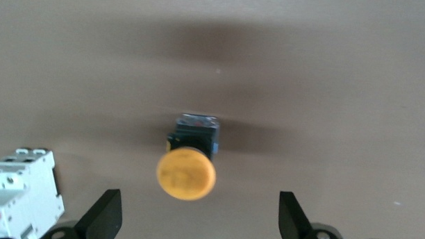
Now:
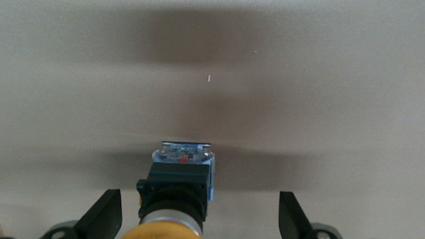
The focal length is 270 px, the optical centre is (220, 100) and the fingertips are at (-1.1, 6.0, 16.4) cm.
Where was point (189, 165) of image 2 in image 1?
[201, 127]
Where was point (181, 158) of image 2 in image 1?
[196, 123]
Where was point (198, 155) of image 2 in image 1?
[207, 123]
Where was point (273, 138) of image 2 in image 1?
[263, 116]
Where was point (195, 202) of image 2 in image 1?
[205, 146]
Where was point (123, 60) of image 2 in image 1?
[158, 56]
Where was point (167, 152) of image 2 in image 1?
[186, 119]
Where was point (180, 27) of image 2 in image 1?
[200, 35]
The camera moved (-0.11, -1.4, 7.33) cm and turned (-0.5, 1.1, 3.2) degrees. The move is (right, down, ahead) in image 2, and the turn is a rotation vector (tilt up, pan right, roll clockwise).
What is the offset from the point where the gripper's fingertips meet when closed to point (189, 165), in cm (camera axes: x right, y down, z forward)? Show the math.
Match in image 1: (201, 127)
Lens distortion: small
Corrected for the turn = (201, 127) rotated by (0.5, -1.1, -3.2) degrees = (197, 126)
Shift in y = 126 - 165 = -39 px
Pixels from centre = 126 - 100 = 26 px
Depth = (focal length · move down - pixels from centre · move ahead) / shift = (270 · (-1.4) - 26 · 7.33) / (-39) = (-378 - 190.58) / (-39) = -568.58 / (-39) = 14.6 cm
Right of the camera = (x - centre x) · depth / focal length = (189 - 220) · 14.6 / 270 = -1.7 cm
Down from the camera = (y - centre y) · depth / focal length = (165 - 100) · 14.6 / 270 = 3.5 cm
Offset = (right, down, depth) - fingertips = (-1.7, 3.5, 14.6) - (-1.1, 6.0, 16.4) = (-0.6, -2.5, -1.8) cm
Between the fingers? no
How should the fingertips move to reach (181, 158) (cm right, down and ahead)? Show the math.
Match in image 1: (196, 123)
Lens distortion: small
Corrected for the turn = (196, 123) rotated by (0.5, -1.1, -3.2) degrees = (192, 122)
Shift in y = 122 - 158 = -36 px
Pixels from centre = 122 - 100 = 22 px
Depth = (focal length · move down - pixels from centre · move ahead) / shift = (270 · (-1.4) - 22 · 7.33) / (-36) = (-378 - 161.26) / (-36) = -539.26 / (-36) = 15.0 cm
Right of the camera = (x - centre x) · depth / focal length = (181 - 220) · 15.0 / 270 = -2.2 cm
Down from the camera = (y - centre y) · depth / focal length = (158 - 100) · 15.0 / 270 = 3.2 cm
Offset = (right, down, depth) - fingertips = (-2.2, 3.2, 15.0) - (-1.1, 6.0, 16.4) = (-1.1, -2.8, -1.4) cm
Between the fingers? no
